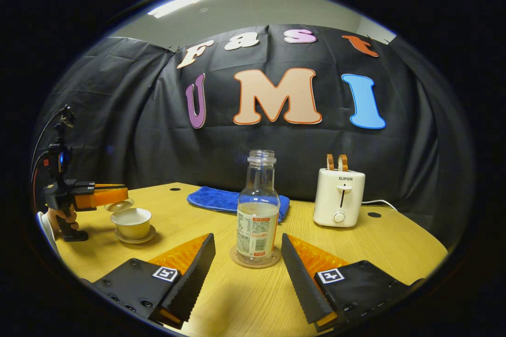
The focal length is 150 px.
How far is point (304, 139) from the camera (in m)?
0.55
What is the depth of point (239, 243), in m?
0.19
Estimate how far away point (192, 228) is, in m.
0.31
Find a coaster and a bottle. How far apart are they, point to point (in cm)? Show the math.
Coaster: at (256, 265), depth ≈ 18.7 cm
Bottle: at (257, 211), depth ≈ 17.6 cm
Gap across the image ≈ 10.6 cm
Depth gap = 18.7 - 17.6 = 1.1 cm
Total distance = √(gap across the image² + depth gap²) = √(10.6² + 1.1²) = 10.7 cm
